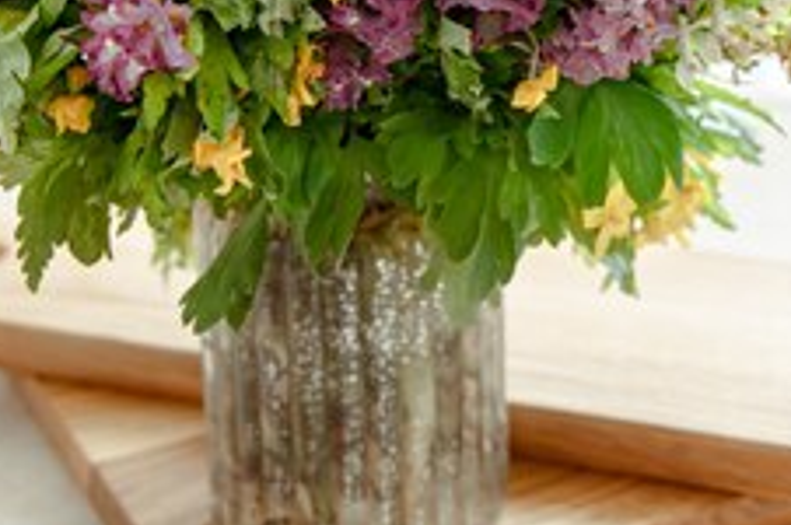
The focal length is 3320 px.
Weighing the light wood panel seen at (568, 348) against the green leaf seen at (68, 208) for camera distance, the nearer is the green leaf.
Looking through the camera, the textured glass vase seen at (355, 414) is about 92.3 cm away.
